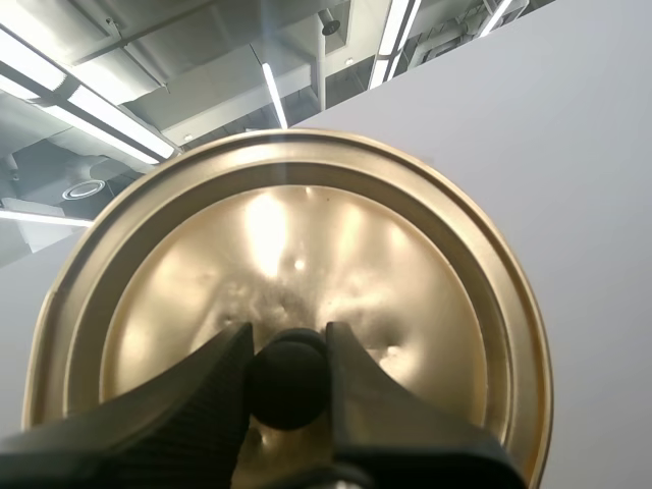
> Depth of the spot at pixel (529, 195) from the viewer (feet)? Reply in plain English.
The estimated depth of the spot at pixel (529, 195) from the camera is 1.2 feet.
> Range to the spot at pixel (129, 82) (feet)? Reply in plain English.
The camera sees the spot at pixel (129, 82) at a depth of 6.9 feet.
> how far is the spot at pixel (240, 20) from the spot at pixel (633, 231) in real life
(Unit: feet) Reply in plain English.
The actual distance between the spot at pixel (633, 231) and the spot at pixel (240, 20) is close to 7.0 feet.
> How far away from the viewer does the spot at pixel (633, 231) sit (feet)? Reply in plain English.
As far as I can tell, the spot at pixel (633, 231) is 1.1 feet from the camera.
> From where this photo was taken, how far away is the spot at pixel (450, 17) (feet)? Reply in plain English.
Looking through the camera, the spot at pixel (450, 17) is about 8.2 feet away.
